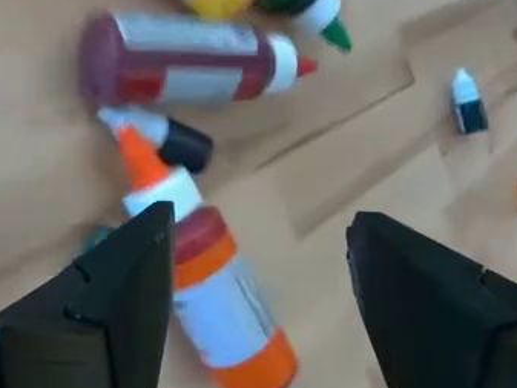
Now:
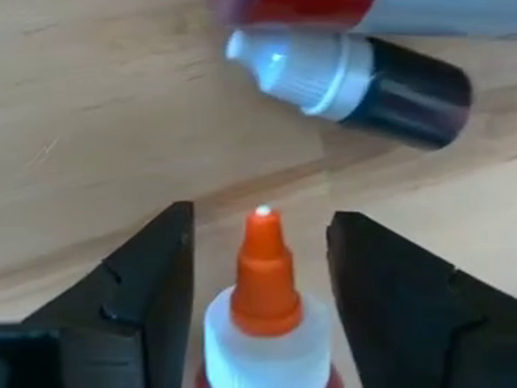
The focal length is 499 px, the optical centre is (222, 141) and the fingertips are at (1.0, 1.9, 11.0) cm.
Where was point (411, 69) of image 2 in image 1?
[184, 129]
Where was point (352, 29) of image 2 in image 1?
[157, 101]
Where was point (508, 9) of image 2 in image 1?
[213, 83]
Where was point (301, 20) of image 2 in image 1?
[134, 100]
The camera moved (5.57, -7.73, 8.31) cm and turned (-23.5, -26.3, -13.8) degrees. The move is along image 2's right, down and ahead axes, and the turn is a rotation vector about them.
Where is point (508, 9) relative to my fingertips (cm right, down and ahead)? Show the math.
In image 1: (213, 83)
Lens distortion: small
Without the rotation = (213, 83) rotated by (23.5, 26.3, 13.8) degrees = (528, -141)
Disparity in y = -141 - 9 = -150 px
Pixels from centre = -141 - 141 = -282 px
Depth = (focal length * move down - pixels from centre * move ahead) / disparity = (499 * (-7.73) - (-282) * 8.31) / (-150) = (-3857.27 - (-2343.42)) / (-150) = -1513.85 / (-150) = 10.1 cm
Right of the camera = (x - centre x) * depth / focal length = (508 - 222) * 10.1 / 499 = 5.8 cm
Down from the camera = (y - centre y) * depth / focal length = (9 - 141) * 10.1 / 499 = -2.7 cm
From the fingertips = (right, down, depth) - fingertips = (5.8, -2.7, 10.1) - (1.0, 1.9, 11.0) = (4.8, -4.6, -0.9) cm
Would the fingertips close on that exact spot? no
